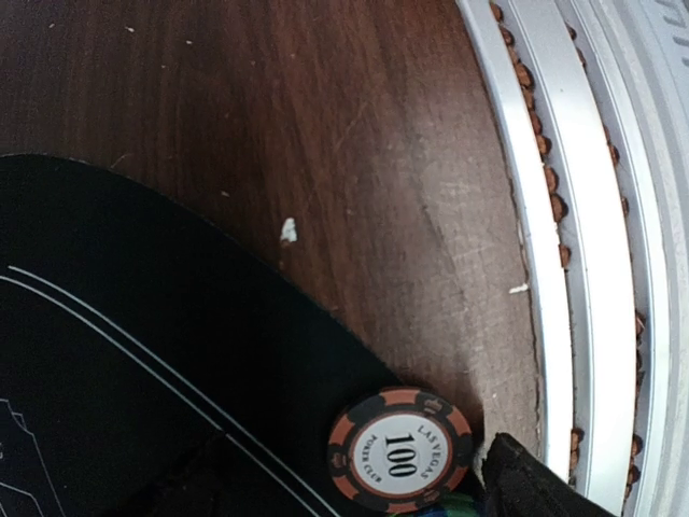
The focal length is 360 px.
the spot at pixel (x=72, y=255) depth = 9.9 cm.
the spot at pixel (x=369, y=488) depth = 8.9 cm.
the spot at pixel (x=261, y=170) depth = 9.9 cm.
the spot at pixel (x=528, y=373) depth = 9.9 cm.
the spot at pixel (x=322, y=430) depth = 9.8 cm.
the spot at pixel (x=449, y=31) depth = 9.7 cm.
